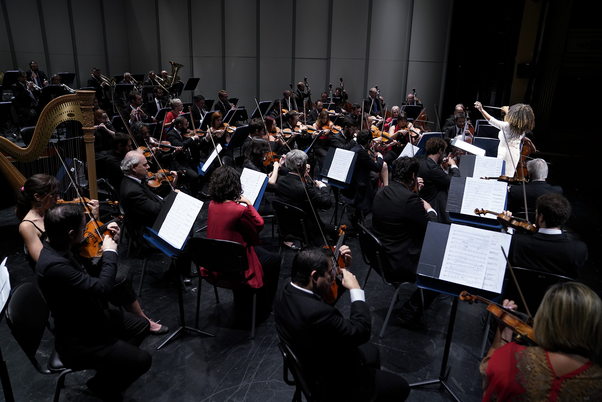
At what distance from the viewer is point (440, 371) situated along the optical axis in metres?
2.86

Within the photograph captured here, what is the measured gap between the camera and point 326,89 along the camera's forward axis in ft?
41.8

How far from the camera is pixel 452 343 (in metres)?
3.38

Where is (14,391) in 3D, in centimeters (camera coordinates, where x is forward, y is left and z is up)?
(279, 198, -131)

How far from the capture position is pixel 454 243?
2.60 metres

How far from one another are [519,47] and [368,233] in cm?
967

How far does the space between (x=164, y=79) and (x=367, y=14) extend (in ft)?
20.6

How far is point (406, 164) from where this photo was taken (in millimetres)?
3475

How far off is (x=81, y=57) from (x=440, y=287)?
14.1 m

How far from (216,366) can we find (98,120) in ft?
15.9

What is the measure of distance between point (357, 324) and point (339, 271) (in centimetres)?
41

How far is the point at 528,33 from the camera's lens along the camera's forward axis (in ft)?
33.5

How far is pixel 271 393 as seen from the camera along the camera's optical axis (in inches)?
111

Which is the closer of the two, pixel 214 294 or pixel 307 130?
pixel 214 294

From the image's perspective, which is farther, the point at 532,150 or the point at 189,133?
the point at 189,133

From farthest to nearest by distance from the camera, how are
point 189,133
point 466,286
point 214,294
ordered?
point 189,133
point 214,294
point 466,286

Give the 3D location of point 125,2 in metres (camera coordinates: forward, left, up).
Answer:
(13.85, 6.02, 6.80)

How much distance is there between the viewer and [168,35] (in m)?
13.5

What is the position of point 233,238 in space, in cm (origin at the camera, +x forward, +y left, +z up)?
(328, 55, -31)

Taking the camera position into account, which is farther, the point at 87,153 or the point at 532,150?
the point at 532,150

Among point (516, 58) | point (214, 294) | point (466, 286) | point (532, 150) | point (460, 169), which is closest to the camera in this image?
point (466, 286)

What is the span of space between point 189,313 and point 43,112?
215cm

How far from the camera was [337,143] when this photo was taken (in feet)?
19.9
